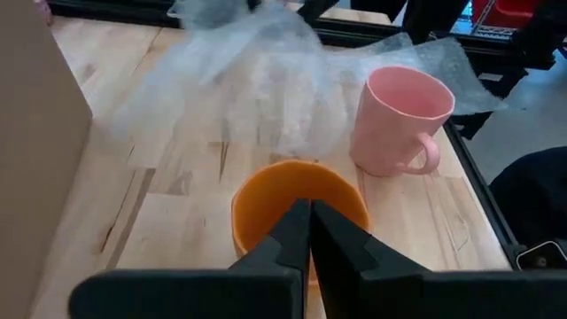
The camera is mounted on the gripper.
Q: How much more distant than the surface at (348, 216) is the surface at (196, 176) in cm? Tell me briefly.
A: That's about 10.3 cm.
Q: how far away is the surface at (337, 74) from the camera in this shot
I need it in cm. Tell me briefly.
A: Approximately 47.6 cm.
Q: distance from camera to the surface at (52, 58) in cm? Tell me briefly.
A: That's 26.8 cm.
Q: Please tell me the depth of the surface at (130, 127) as seen from the camera. I need it in cm. Tell me briefly.
A: Its depth is about 34.7 cm.
Q: What's the z-distance of the surface at (389, 138) from the camera in cm? Tell me briefly.
A: It's roughly 29.6 cm from the lens.
Q: Give me the depth of the surface at (43, 141). I need it in cm. Tell me briefly.
A: Looks like 25.6 cm.
Q: how far the surface at (52, 58) from the surface at (337, 74)
I need it in cm. Tell me briefly.
A: Around 37.3 cm, point to point.
Q: How far is the surface at (389, 138) away from the surface at (43, 141) in cm? Tell me briefly.
A: 32.8 cm or so.
